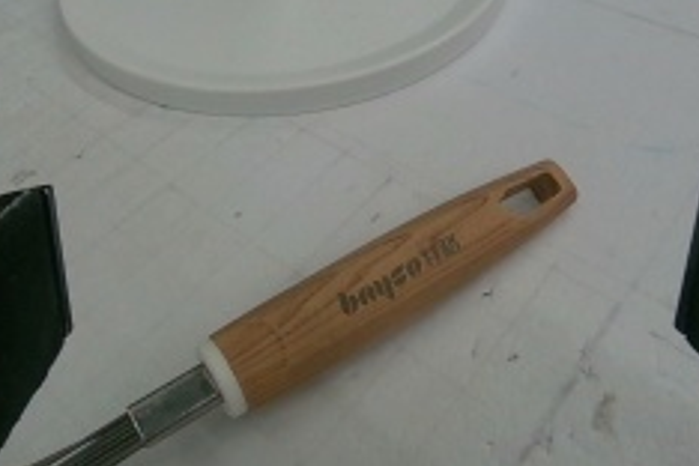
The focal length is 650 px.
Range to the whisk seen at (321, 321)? 16.0cm
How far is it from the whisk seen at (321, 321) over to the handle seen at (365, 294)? 1.4cm
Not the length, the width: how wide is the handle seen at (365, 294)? 2.1cm
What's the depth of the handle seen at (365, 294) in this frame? 16.5cm
